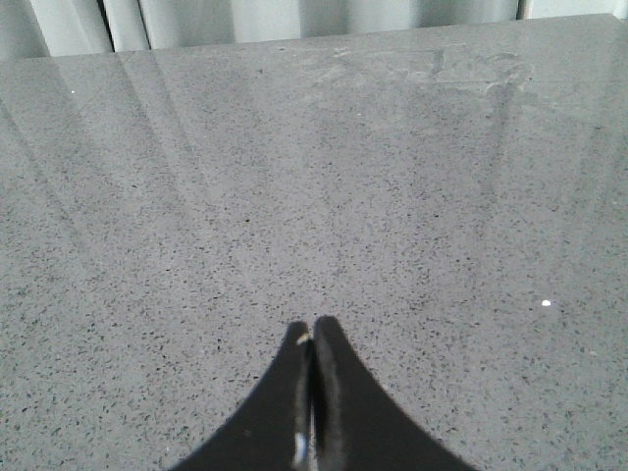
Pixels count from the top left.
Estimate the camera's range to the spot at pixel (133, 27).
The spot at pixel (133, 27) sits about 709 mm away.
Need to know if the spot at pixel (251, 363) is further from the camera than the spot at pixel (432, 249).
no
How far from the camera would you say the spot at pixel (544, 358) is?
Its depth is about 269 mm.
I need the actual distance from the spot at pixel (133, 27) to the spot at pixel (544, 358), not the on-screen one.
Just about 686 mm.
Give me the range from the camera to the spot at pixel (59, 327).
I'd estimate 320 mm.
